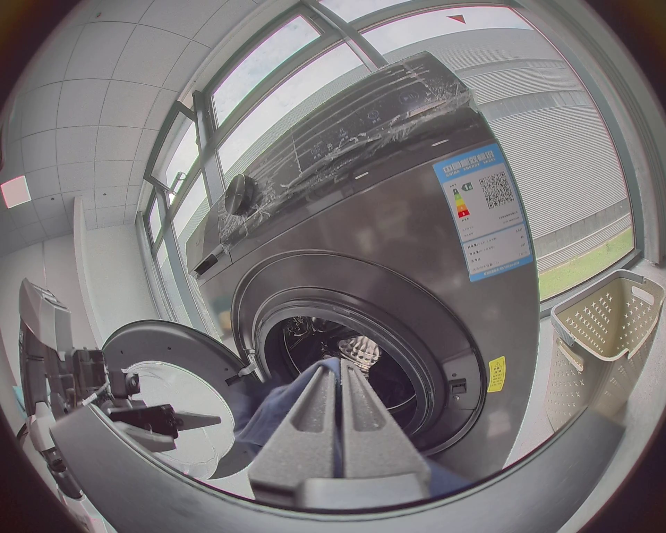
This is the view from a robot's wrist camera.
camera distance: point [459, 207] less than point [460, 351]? Yes
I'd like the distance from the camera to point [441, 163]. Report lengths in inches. 4.9 inches
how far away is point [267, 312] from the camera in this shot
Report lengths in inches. 11.2 inches
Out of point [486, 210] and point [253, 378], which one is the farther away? Point [253, 378]
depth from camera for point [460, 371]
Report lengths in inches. 6.2 inches
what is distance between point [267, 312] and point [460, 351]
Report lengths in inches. 10.8 inches
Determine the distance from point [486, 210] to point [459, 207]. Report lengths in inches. 0.9 inches
